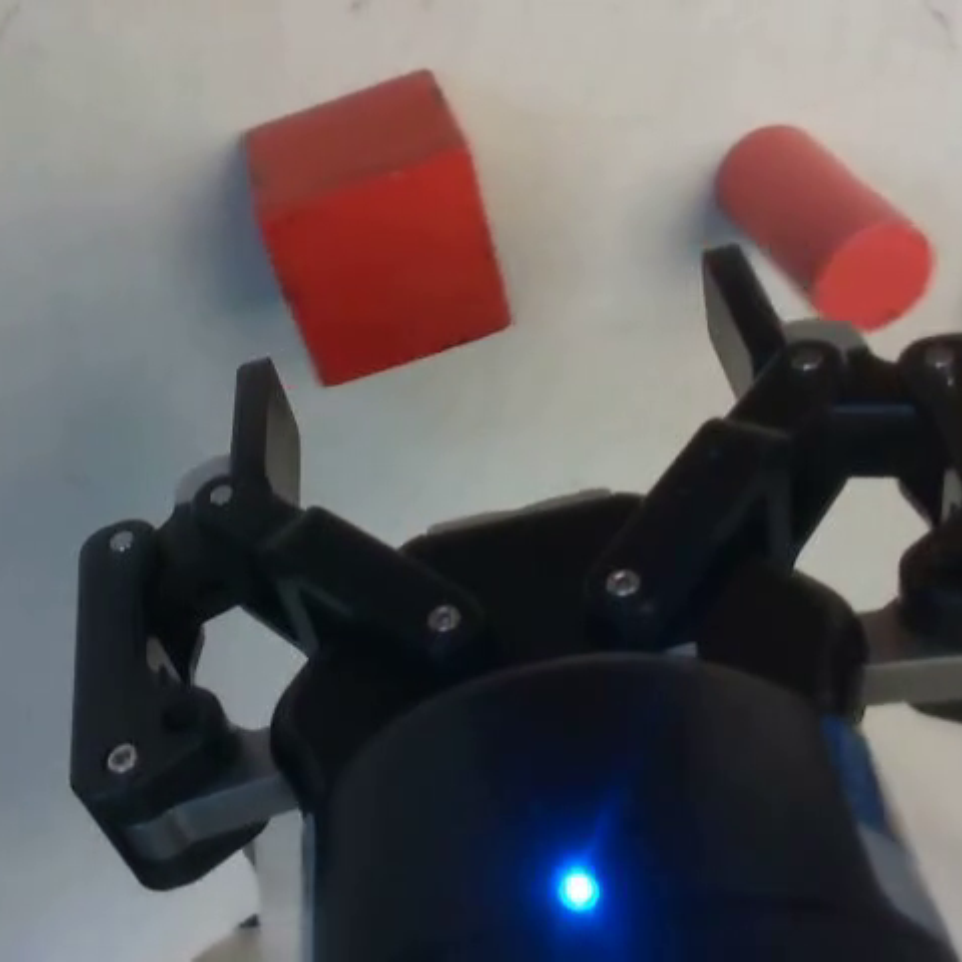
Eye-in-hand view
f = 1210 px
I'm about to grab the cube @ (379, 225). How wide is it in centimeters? about 4.9 cm
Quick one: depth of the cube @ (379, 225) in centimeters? about 26.7 cm
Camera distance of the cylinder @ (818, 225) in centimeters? about 28.0 cm
